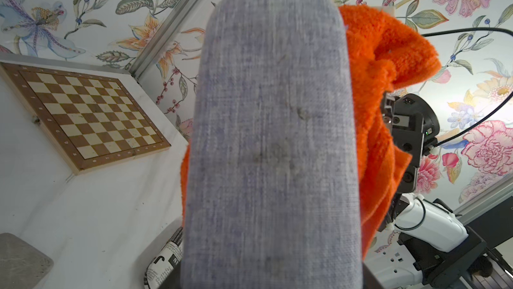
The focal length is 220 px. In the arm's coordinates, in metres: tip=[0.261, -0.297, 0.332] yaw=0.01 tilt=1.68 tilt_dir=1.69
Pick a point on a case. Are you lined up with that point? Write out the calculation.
Case: pixel (271, 149)
Going straight down, the gripper lands at: (270, 259)
Error right in the picture ≈ -0.037 m
Error up in the picture ≈ -0.010 m, after correcting for the viewing angle (in raw pixels, the point is above the landing spot)
Picture right, in the arm's axes = (cos(yaw), sin(yaw)) = (cos(0.01), sin(0.01)) = (1.000, 0.010)
Picture up, in the arm's axes = (-sin(yaw), cos(yaw)) = (-0.010, 1.000)
Move = error right * picture right + error up * picture up = -0.037 * (1.000, 0.010) + (-0.010) * (-0.010, 1.000) = (-0.037, -0.010) m
Target = tip + move = (0.261, -0.297) + (-0.037, -0.010) = (0.224, -0.307) m
Distance to move = sqrt((-0.037)^2 + (-0.010)^2) = 0.038 m
Lined up (within 0.02 m)? 0.038 >= 0.02, so no
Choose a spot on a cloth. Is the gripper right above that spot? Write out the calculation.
Cloth: pixel (375, 65)
Going straight down, the gripper lands at: (270, 259)
Error right in the picture ≈ -0.020 m, after correcting for the viewing angle (in raw pixels, the point is right of the landing spot)
Error up in the picture ≈ 0.027 m
Picture right, in the arm's axes = (cos(yaw), sin(yaw)) = (cos(0.01), sin(0.01)) = (1.000, 0.010)
Picture up, in the arm's axes = (-sin(yaw), cos(yaw)) = (-0.010, 1.000)
Move = error right * picture right + error up * picture up = -0.020 * (1.000, 0.010) + 0.027 * (-0.010, 1.000) = (-0.020, 0.027) m
Target = tip + move = (0.261, -0.297) + (-0.020, 0.027) = (0.241, -0.270) m
Distance to move = sqrt((-0.020)^2 + 0.027^2) = 0.034 m
Lined up (within 0.02 m)? 0.034 >= 0.02, so no
